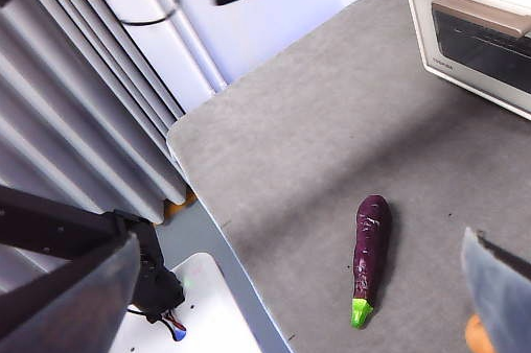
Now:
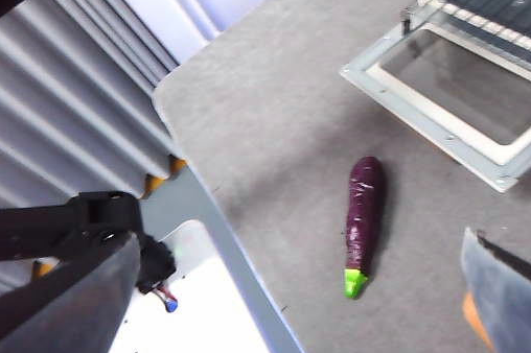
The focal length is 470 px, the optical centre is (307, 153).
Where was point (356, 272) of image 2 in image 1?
[363, 301]
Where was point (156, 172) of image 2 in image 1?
[151, 216]
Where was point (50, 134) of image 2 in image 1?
[53, 173]
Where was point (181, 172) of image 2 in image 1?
[177, 218]
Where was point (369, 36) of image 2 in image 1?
[375, 89]
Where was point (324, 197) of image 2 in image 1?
[332, 233]
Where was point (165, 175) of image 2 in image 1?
[161, 220]
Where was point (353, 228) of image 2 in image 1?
[361, 259]
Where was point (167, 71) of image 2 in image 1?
[176, 118]
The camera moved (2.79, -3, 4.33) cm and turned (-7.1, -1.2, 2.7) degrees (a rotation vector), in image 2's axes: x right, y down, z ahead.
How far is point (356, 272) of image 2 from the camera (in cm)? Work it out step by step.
In image 1: (363, 301)
Lens distortion: small
Corrected for the turn = (363, 301) rotated by (7.1, 1.2, -2.7) degrees = (377, 237)
Parallax in y = 237 − 272 = -35 px
Pixels from centre = 237 − 153 = 84 px
Depth = (focal length × move down − pixels from centre × move ahead) ÷ parallax = (470 × (-3) − 84 × 4.33) ÷ (-35) = (-1410 − 363.72) ÷ (-35) = -1773.72 ÷ (-35) = 50.7 cm
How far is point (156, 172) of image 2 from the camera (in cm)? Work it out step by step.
In image 1: (151, 216)
Lens distortion: small
Corrected for the turn = (151, 216) rotated by (7.1, 1.2, -2.7) degrees = (165, 164)
Parallax in x = 165 − 156 = 9 px, too small to triangulate
Depth by eye ≈ 184.5 cm
